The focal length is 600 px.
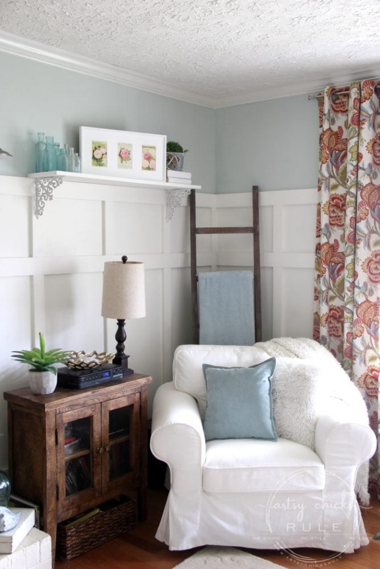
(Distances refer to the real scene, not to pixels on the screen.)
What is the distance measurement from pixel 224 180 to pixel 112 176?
114 centimetres

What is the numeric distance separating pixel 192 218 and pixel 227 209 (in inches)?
13.4

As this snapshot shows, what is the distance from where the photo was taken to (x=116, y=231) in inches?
141

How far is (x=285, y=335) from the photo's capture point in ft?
13.1

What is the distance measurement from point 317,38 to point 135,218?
4.80ft

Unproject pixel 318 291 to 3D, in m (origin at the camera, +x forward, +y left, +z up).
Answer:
(3.77, -0.80, -0.04)

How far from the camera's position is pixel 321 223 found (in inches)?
145

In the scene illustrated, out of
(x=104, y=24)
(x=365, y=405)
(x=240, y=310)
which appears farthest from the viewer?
(x=240, y=310)

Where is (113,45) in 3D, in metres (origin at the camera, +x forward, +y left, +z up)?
(3.04, 0.39, 1.21)

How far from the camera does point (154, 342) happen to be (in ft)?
12.7

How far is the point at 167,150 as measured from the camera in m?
3.71

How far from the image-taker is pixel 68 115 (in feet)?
10.8

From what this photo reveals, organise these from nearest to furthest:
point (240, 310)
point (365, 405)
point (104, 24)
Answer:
point (104, 24) → point (365, 405) → point (240, 310)

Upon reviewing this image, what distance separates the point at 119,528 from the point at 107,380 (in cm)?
76

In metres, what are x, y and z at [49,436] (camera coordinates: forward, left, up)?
(2.69, 0.63, -0.68)

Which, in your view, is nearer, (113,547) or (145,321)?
(113,547)

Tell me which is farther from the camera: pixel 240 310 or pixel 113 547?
pixel 240 310

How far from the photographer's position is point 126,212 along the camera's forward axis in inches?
144

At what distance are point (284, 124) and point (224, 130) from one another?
1.61 feet

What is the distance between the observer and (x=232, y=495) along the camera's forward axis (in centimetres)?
281

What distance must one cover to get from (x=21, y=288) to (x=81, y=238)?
1.58 feet

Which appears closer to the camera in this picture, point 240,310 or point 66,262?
point 66,262

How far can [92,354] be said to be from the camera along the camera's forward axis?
3105 mm
